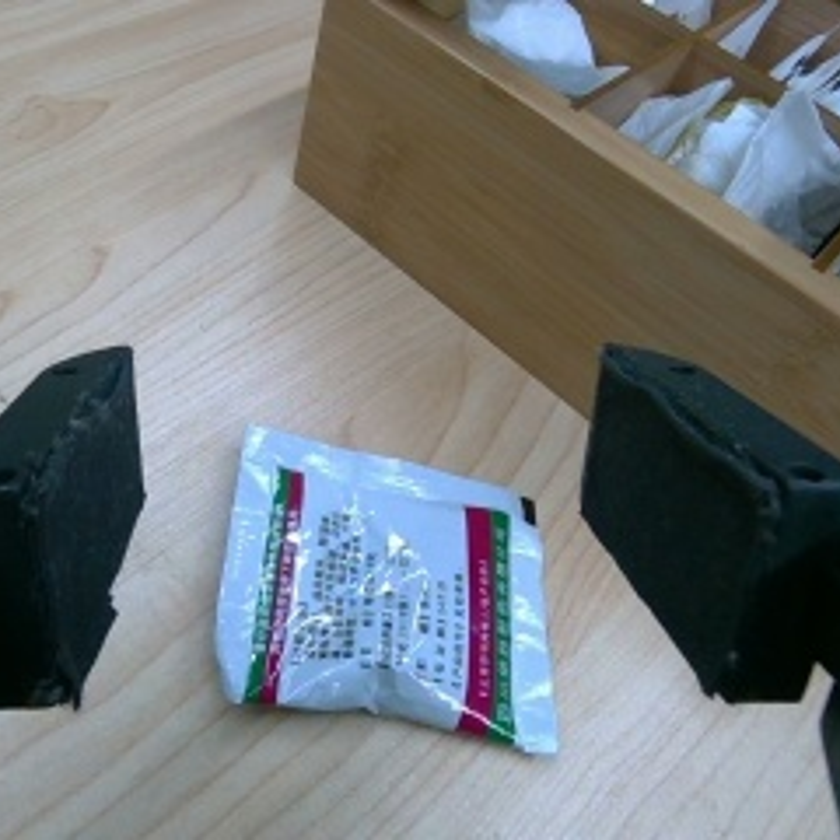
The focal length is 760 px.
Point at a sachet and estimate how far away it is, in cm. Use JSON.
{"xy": [379, 593], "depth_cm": 17.9}
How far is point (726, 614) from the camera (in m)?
0.08
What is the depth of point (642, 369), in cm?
9.7
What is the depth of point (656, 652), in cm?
19.4
